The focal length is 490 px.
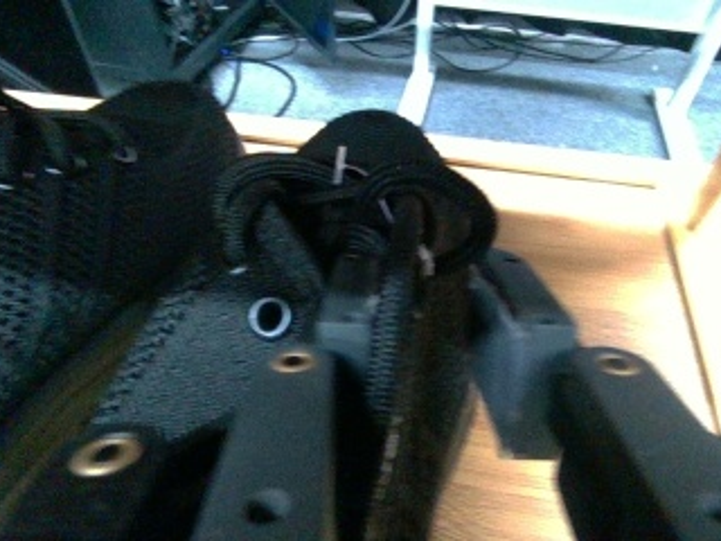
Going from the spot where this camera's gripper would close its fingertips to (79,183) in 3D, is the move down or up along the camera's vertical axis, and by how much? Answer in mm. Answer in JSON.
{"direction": "up", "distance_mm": 33}

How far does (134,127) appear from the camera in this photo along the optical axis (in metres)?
0.188

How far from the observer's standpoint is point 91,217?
155mm

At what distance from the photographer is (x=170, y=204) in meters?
0.183

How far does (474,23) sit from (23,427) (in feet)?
6.223

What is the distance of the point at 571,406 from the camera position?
66mm

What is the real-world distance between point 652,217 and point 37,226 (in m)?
0.252

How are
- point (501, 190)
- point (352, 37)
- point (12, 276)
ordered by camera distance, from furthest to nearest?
point (352, 37)
point (501, 190)
point (12, 276)

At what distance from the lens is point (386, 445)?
0.229 feet

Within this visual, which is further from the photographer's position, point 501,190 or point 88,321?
point 501,190

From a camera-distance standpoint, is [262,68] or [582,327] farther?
[262,68]

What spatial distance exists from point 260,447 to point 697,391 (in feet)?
0.600

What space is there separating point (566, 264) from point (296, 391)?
0.599 ft

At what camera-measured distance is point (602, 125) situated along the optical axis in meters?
1.367

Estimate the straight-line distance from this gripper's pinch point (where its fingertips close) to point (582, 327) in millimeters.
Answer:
116

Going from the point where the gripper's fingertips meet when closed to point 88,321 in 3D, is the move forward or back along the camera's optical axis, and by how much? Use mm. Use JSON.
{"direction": "forward", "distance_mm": 39}

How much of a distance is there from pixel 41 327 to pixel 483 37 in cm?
186.4

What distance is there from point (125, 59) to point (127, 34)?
6.3 centimetres

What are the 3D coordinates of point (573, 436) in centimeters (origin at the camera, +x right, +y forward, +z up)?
(2.9, 6.5, -2.3)

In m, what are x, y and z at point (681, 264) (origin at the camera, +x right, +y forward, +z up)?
(0.144, 0.210, 0.002)

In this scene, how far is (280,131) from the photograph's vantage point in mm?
284

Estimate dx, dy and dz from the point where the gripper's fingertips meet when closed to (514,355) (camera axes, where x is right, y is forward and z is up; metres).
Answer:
(0.009, -0.037, -0.007)

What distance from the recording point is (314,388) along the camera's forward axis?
0.067 metres

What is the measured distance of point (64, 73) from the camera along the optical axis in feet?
4.123

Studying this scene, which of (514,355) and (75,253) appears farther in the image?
(75,253)

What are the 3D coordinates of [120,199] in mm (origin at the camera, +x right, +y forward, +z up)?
(-79, 165, 23)

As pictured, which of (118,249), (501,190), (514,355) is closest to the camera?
(514,355)
